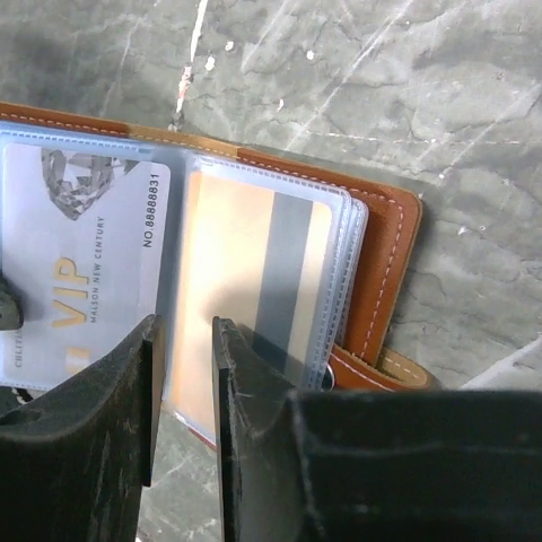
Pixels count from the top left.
Operator: Test item: indicate whether the white credit card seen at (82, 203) is located left or right of the gripper.
Robot: left
Operator: Project the fingertip-to-white credit card vector onto the approach axis: how long is it?
Robot: ~29 millimetres
Operator: What is the Euclidean distance from the gripper fingertips to the wallet?
Robot: ~53 millimetres
